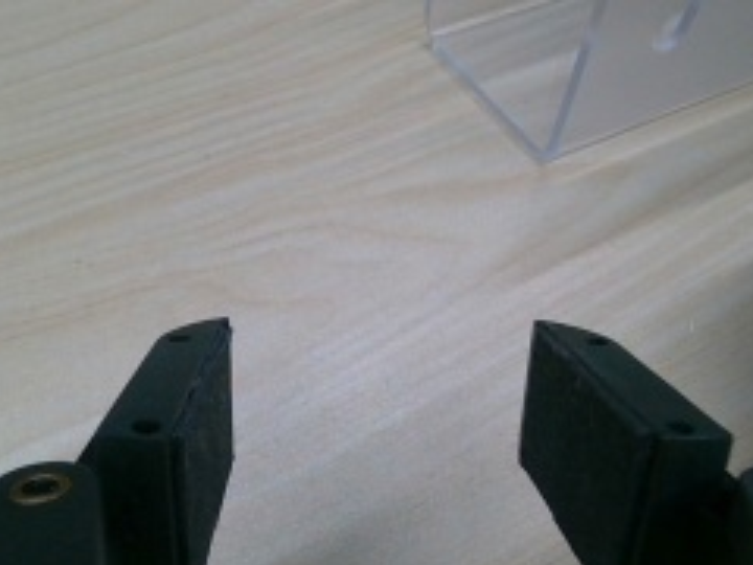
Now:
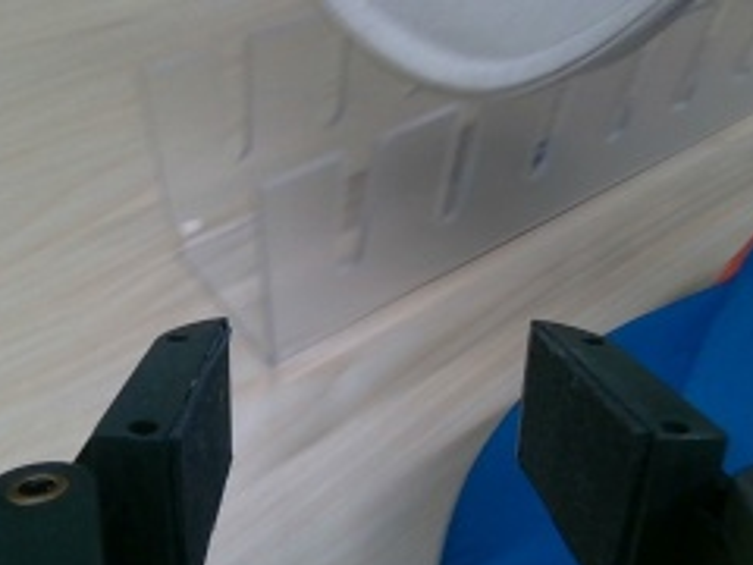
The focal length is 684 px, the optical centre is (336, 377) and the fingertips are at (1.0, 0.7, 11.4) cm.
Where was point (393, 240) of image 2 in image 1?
[718, 32]
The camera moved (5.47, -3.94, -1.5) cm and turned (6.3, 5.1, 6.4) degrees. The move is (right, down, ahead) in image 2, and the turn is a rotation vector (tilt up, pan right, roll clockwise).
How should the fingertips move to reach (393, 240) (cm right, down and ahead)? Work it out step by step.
Same point in image 1: (718, 32)
Lens distortion: small
Without the rotation = (718, 32) rotated by (-6.3, -5.1, -6.4) degrees = (593, 100)
Parallax in x = 593 - 393 = 200 px
Pixels from centre = 593 - 336 = 257 px
Depth = (focal length * move right - pixels from centre * move ahead) / parallax = (684 * 5.47 - 257 * (-1.5)) / 200 = (3741.48 - (-385.5)) / 200 = 4126.98 / 200 = 20.6 cm
Right of the camera = (x - centre x) * depth / focal length = (393 - 336) * 20.6 / 684 = 1.7 cm
Down from the camera = (y - centre y) * depth / focal length = (240 - 377) * 20.6 / 684 = -4.1 cm
From the fingertips = (right, down, depth) - fingertips = (1.7, -4.1, 20.6) - (1.0, 0.7, 11.4) = (0.7, -4.8, 9.2) cm
If I closed now, would that point be between the fingertips? no
